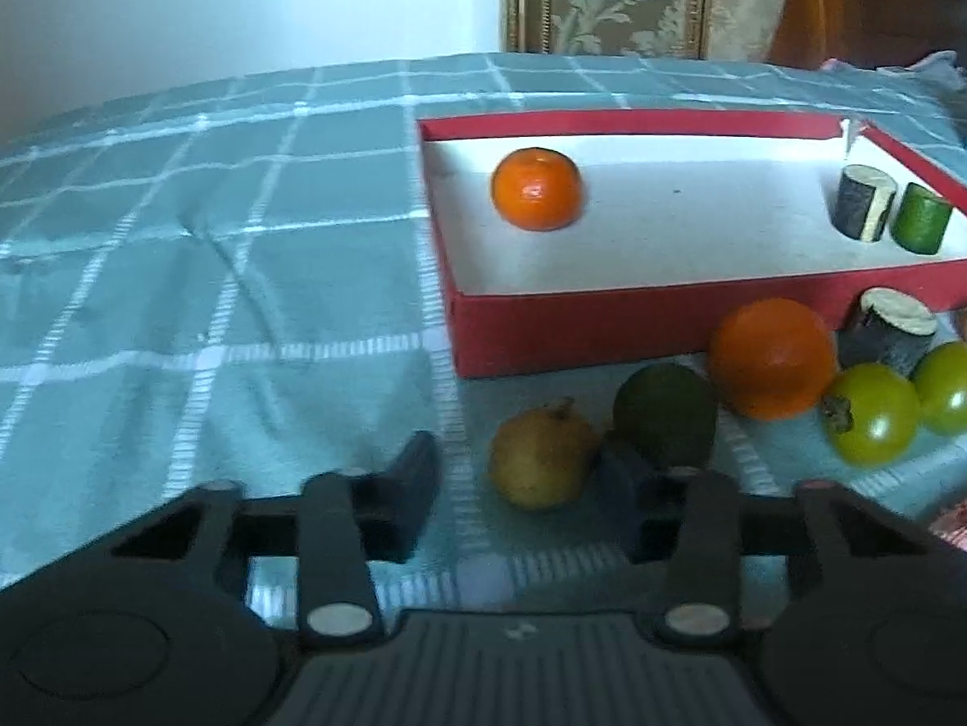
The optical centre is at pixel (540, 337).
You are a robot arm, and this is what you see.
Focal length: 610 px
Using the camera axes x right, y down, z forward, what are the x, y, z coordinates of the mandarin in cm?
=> [0.9, -5.0, 28.2]
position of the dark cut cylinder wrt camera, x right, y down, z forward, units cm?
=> [19.0, -5.0, 29.7]
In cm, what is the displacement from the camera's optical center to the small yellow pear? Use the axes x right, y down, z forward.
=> [0.6, 4.3, 15.6]
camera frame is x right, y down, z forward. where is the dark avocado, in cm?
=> [4.1, 3.3, 16.4]
